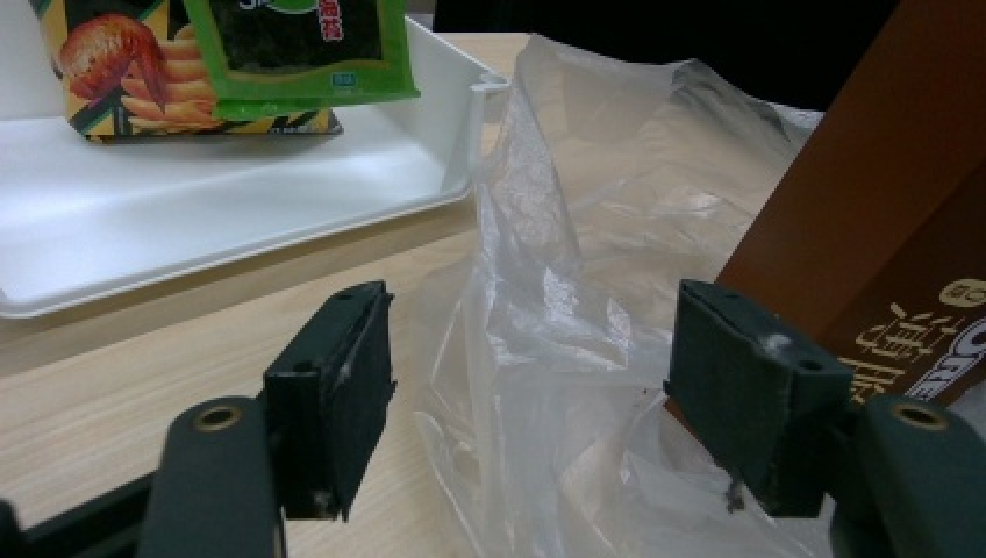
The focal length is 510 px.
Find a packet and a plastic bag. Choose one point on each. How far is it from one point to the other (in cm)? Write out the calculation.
Packet: pixel (303, 54), depth ≈ 27.0 cm
Plastic bag: pixel (542, 298), depth ≈ 15.2 cm
Offset across the image ≈ 17.2 cm
Depth offset = 27.0 - 15.2 = 11.8 cm
Distance = sqrt(offset across the image^2 + depth offset^2) = sqrt(17.2^2 + 11.8^2) = 20.9 cm
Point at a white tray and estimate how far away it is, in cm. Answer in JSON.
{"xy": [124, 215], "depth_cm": 26.0}
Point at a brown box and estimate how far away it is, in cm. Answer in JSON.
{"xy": [856, 259], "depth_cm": 12.3}
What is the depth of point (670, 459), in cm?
16.7
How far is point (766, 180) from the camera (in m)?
0.295
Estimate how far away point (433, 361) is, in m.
0.229
